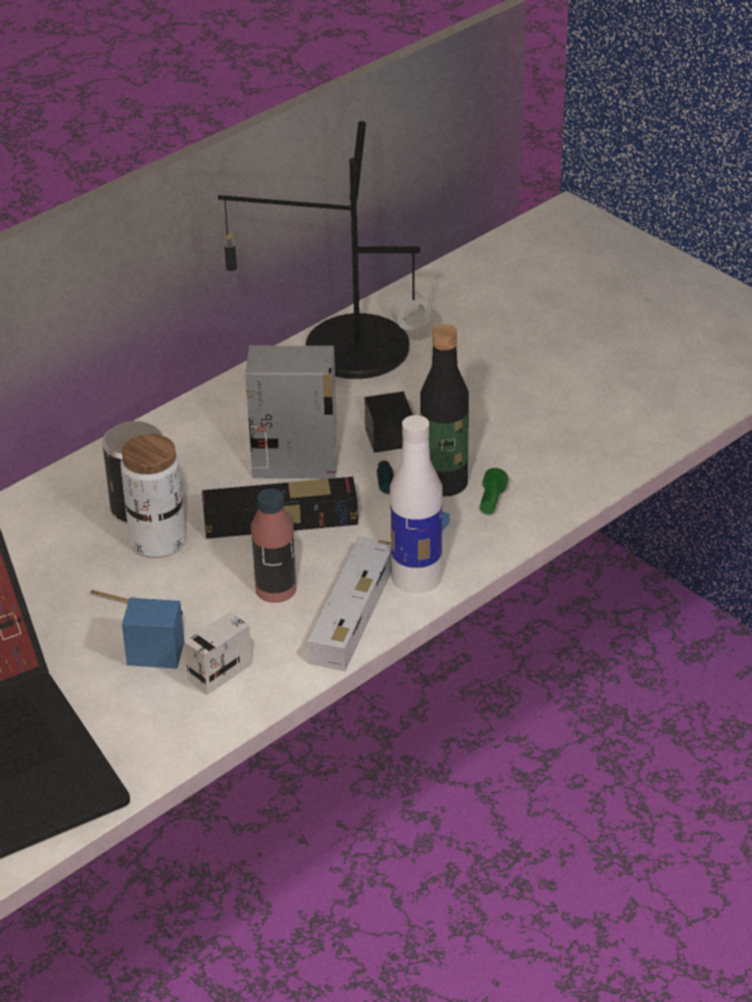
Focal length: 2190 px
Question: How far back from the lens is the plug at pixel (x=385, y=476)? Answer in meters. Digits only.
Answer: 2.73

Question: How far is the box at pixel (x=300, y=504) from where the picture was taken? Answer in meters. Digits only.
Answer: 2.66

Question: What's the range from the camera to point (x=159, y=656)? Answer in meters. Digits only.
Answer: 2.49

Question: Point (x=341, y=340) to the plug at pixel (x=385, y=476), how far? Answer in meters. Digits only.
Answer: 0.31

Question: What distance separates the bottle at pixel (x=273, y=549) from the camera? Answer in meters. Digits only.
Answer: 2.53

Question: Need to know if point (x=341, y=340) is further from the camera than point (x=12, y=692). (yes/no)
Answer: Yes.

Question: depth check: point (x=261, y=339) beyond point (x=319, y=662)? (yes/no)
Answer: Yes.

